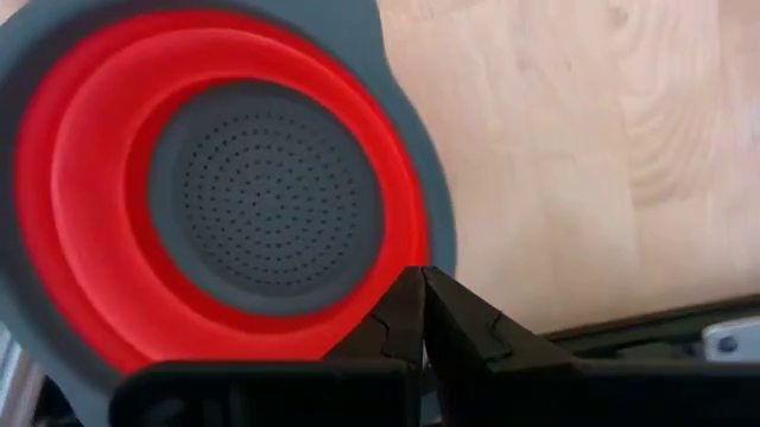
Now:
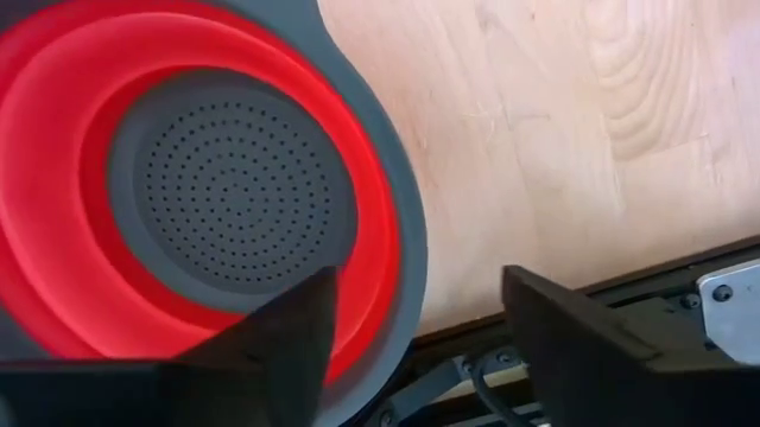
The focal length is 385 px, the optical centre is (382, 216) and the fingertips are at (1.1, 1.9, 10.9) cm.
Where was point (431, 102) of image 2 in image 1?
[464, 133]
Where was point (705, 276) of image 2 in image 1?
[712, 327]
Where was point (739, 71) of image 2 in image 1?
[758, 135]
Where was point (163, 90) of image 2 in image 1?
[209, 99]
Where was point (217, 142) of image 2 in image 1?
[256, 150]
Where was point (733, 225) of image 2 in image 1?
[740, 280]
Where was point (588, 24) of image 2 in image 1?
[620, 78]
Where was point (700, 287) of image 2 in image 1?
[705, 336]
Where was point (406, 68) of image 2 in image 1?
[445, 99]
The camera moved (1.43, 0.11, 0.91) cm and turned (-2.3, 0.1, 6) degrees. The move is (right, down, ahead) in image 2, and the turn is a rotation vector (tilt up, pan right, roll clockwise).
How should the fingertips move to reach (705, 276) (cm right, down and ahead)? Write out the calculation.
Same point in image 1: (712, 327)
Lens distortion: small
Without the rotation = (712, 327) rotated by (2.3, -0.1, -6) degrees = (717, 276)
Disparity in x = 717 - 705 = 12 px
Pixels from centre = 717 - 382 = 335 px
Depth = (focal length * move right - pixels from centre * move ahead) / disparity = (385 * 1.43 - 335 * 0.91) / 12 = (550.55 - 304.85) / 12 = 245.7 / 12 = 20.5 cm
Right of the camera ~ 17.5 cm
Down from the camera ~ 3.3 cm
Offset = (right, down, depth) - fingertips = (17.5, 3.3, 20.5) - (1.1, 1.9, 10.9) = (16.4, 1.4, 9.6) cm
Between the fingers? no
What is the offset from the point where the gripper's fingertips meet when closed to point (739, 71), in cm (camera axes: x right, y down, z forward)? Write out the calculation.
Same point in image 1: (758, 135)
Lens distortion: small
Without the rotation = (758, 135) rotated by (2.3, -0.1, -6) degrees = (750, 80)
Disparity in x = 750 - 739 = 11 px
Pixels from centre = 750 - 382 = 368 px
Depth = (focal length * move right - pixels from centre * move ahead) / disparity = (385 * 1.43 - 368 * 0.91) / 11 = (550.55 - 334.88) / 11 = 215.67 / 11 = 19.6 cm
Right of the camera ~ 18.4 cm
Down from the camera ~ -7.5 cm
Offset = (right, down, depth) - fingertips = (18.4, -7.5, 19.6) - (1.1, 1.9, 10.9) = (17.3, -9.4, 8.7) cm
Between the fingers? no
